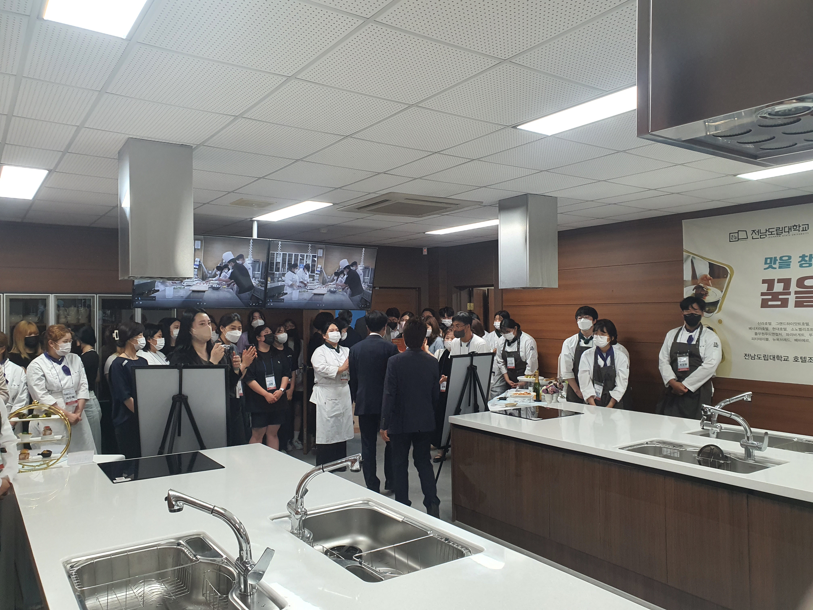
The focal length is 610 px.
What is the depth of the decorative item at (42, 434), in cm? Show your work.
Edges: (40, 403), (40, 470)
Real size ≈ 38.1 cm
Size in the image = 470 − 403 = 67 px
Distance = focal length × real size ÷ size in the image = 610 × 38.1 ÷ 67 = 346.9 cm
